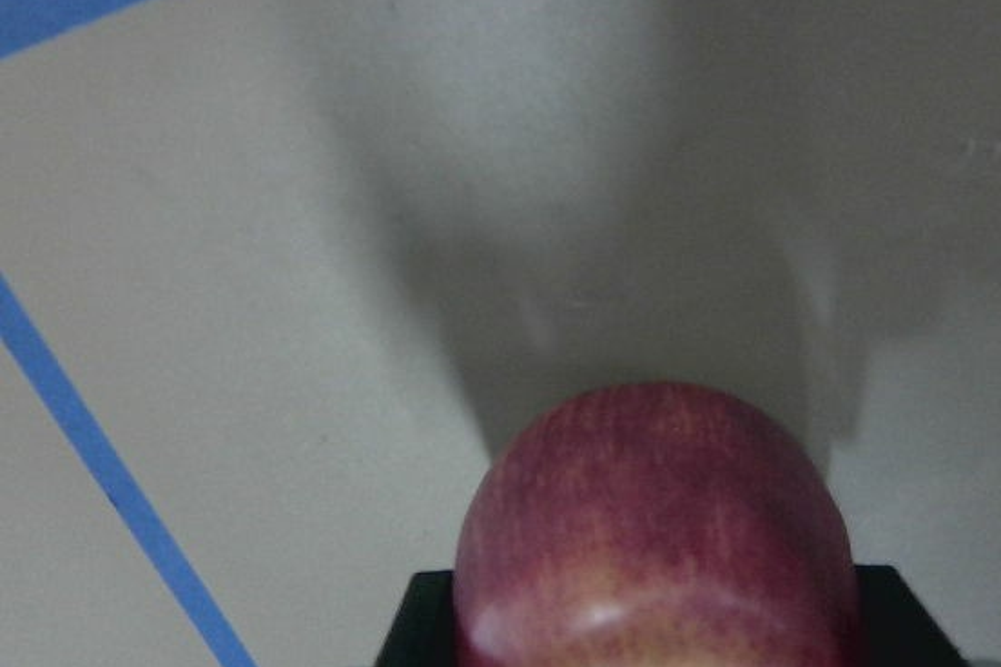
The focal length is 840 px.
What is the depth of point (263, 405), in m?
0.173
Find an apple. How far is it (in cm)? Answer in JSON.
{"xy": [655, 568], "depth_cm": 12.0}
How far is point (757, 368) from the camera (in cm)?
15.9
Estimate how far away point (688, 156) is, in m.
0.143
